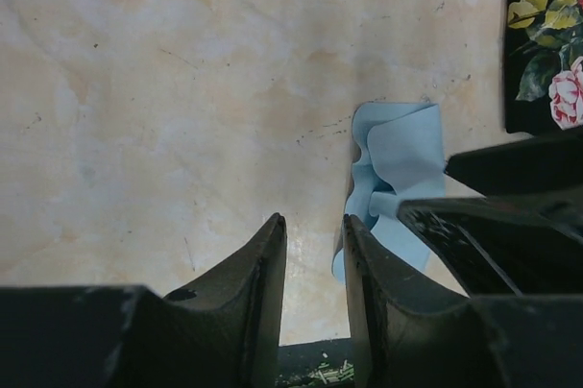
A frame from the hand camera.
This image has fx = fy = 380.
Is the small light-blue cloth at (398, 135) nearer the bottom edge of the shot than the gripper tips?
no

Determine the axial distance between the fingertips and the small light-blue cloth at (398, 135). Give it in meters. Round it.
0.10m

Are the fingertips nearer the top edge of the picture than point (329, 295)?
yes

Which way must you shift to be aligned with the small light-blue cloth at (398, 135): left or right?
right

